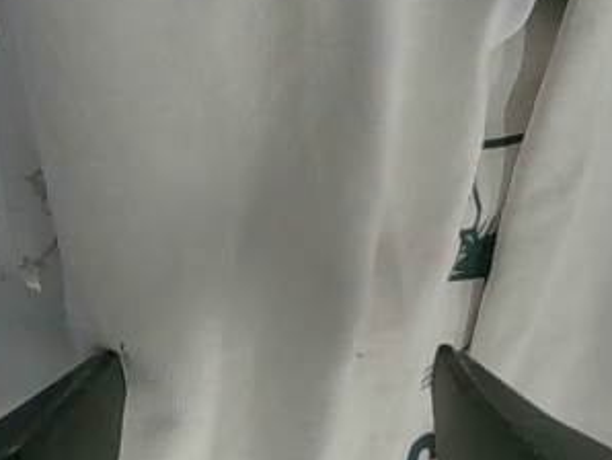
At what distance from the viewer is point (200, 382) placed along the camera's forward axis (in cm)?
16.2

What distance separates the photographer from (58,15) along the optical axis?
0.402ft

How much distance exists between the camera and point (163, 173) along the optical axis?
0.461 feet

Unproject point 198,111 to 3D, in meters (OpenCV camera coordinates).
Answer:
(-0.019, -0.020, 0.141)

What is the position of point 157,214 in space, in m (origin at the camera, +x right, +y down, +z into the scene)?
(-0.026, -0.003, 0.142)

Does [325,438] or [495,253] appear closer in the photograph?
[325,438]

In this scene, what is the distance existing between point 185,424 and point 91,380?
43mm

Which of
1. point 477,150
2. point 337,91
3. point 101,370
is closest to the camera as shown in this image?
point 101,370

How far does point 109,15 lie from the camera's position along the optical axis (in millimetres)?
127

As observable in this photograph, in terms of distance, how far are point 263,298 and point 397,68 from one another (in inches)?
2.06

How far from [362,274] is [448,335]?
50 mm

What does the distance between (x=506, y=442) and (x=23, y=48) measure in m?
0.090

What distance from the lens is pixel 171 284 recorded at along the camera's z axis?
0.489 ft

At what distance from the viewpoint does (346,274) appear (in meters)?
0.168

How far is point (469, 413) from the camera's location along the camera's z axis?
11.9 centimetres

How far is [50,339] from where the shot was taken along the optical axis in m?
0.143

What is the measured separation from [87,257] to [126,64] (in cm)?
3.4

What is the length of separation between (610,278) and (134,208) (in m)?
0.162

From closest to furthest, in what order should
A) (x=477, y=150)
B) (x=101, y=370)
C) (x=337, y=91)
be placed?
(x=101, y=370)
(x=337, y=91)
(x=477, y=150)

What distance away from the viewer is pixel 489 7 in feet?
0.514

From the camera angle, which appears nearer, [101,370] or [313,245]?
[101,370]

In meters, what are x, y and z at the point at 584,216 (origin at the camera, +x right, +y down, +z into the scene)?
(0.075, -0.003, 0.221)
